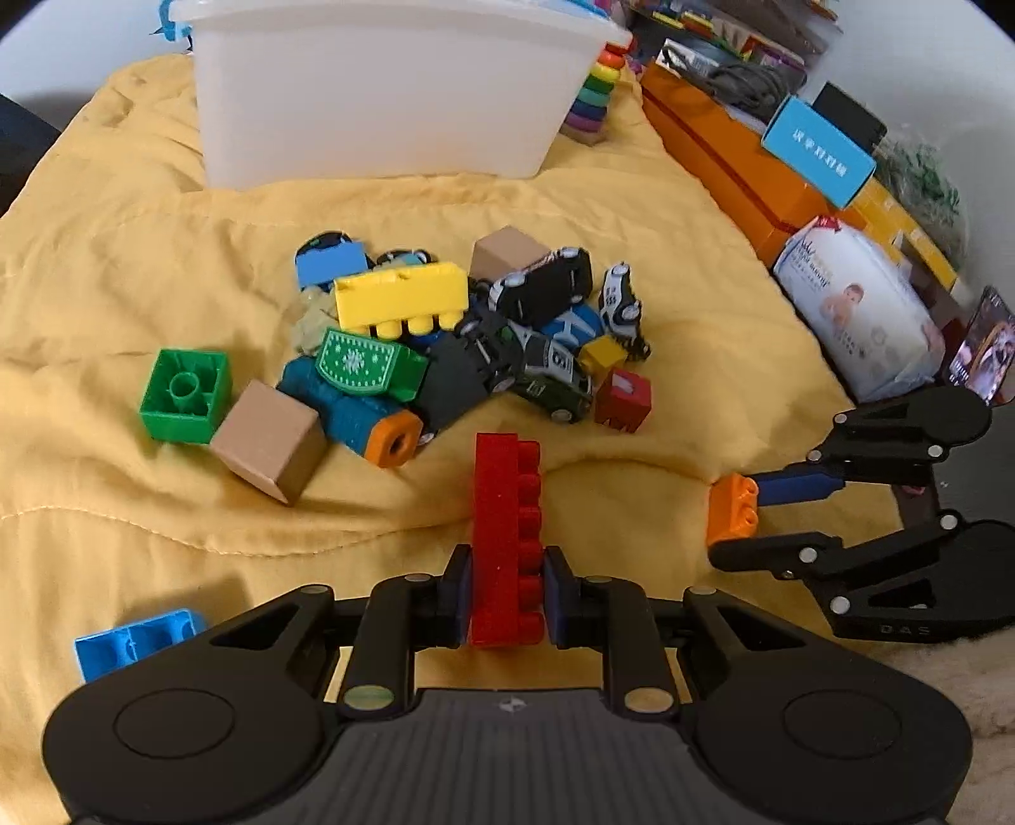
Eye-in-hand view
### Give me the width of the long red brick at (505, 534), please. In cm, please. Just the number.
2.1

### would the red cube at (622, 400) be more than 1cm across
yes

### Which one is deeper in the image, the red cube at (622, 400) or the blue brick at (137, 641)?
red cube

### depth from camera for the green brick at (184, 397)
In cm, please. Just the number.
13.8

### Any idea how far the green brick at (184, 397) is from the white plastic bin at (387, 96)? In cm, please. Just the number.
19.1

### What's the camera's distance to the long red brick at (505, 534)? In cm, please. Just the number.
14.1

